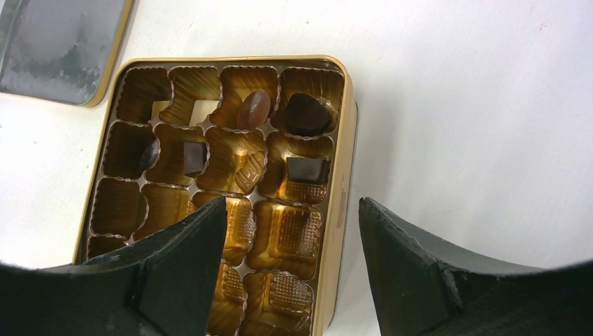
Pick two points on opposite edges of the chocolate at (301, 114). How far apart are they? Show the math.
Actual size ≈ 3.0 cm
Opposite edges: (285, 108), (327, 125)
Size in the image = √((327 − 285)² + (125 − 108)²) = 45 px
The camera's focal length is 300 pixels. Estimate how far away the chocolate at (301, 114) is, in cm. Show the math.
Depth = focal length × actual size ÷ size in the image = 300 × 3.0 ÷ 45 = 20.0 cm
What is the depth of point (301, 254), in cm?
21.3
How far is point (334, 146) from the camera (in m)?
0.17
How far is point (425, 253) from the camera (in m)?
0.08
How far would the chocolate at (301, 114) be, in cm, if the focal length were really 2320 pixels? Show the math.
Depth = focal length × actual size ÷ size in the image = 2320 × 3.0 ÷ 45 = 154.7 cm
